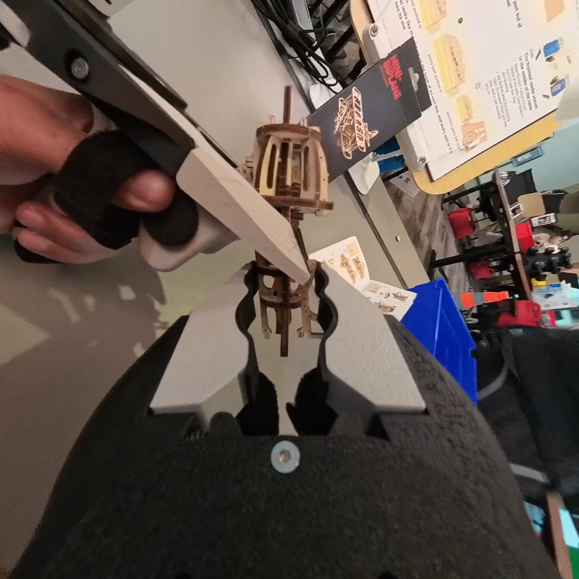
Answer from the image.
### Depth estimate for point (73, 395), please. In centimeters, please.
16.3 centimeters

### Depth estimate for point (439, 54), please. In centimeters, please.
35.6 centimeters

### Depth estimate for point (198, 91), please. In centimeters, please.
27.9 centimeters

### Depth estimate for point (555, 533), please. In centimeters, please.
93.4 centimeters

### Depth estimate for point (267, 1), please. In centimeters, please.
37.2 centimeters

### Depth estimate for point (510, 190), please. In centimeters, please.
369.5 centimeters

